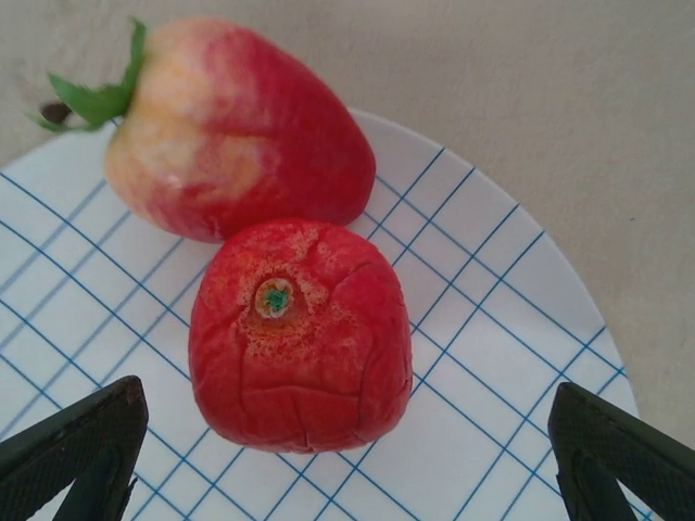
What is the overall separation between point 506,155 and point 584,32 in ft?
0.21

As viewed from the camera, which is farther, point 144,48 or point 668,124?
point 668,124

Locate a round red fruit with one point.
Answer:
(300,353)

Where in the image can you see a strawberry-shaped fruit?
(239, 130)

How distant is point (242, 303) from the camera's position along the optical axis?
3.45 inches

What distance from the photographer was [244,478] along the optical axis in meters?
0.14

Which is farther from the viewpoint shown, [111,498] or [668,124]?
[668,124]

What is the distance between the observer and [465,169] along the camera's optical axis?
0.15 meters

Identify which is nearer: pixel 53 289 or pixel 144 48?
pixel 144 48

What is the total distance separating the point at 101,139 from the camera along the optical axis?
142 millimetres

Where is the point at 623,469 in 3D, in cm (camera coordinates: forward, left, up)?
(7.1, -4.7, -3.6)

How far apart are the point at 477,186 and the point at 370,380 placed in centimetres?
8.9

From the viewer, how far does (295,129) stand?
0.11m

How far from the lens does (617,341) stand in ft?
0.51

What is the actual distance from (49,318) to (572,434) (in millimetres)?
151

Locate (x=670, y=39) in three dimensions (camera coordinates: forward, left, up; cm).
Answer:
(17.3, -13.3, 8.9)

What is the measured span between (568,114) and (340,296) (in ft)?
0.44

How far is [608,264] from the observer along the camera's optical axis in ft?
0.52

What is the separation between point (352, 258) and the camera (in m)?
0.09
